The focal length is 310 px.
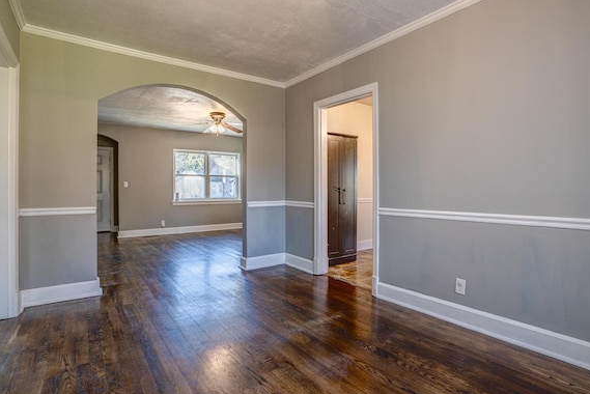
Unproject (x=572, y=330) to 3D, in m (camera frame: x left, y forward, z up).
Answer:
(-1.78, 2.01, -0.85)

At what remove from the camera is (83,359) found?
209 centimetres

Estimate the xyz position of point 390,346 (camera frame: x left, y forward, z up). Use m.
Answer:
(-0.67, 2.23, -1.06)

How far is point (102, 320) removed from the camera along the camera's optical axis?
8.80 ft

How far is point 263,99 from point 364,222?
2710mm

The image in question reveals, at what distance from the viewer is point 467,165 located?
253cm

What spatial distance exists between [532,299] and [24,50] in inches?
186

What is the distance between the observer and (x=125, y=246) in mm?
6153

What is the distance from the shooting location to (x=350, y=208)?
4.82 metres

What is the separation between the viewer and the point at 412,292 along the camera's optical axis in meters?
2.93

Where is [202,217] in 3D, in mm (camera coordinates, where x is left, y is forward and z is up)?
(2404, 8228, -522)

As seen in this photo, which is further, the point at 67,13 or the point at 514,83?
the point at 67,13

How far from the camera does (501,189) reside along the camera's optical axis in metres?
2.33

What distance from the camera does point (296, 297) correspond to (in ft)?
10.7

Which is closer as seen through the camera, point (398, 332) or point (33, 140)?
point (398, 332)

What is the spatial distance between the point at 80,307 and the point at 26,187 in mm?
1238

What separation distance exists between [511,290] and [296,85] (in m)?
3.46

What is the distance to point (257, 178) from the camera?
439cm

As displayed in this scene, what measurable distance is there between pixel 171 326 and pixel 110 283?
5.34 ft

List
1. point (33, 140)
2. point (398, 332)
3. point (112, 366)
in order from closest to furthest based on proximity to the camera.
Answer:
point (112, 366) < point (398, 332) < point (33, 140)

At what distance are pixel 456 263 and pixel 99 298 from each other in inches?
135

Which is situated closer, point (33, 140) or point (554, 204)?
point (554, 204)

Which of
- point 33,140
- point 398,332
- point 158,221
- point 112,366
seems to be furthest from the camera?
point 158,221
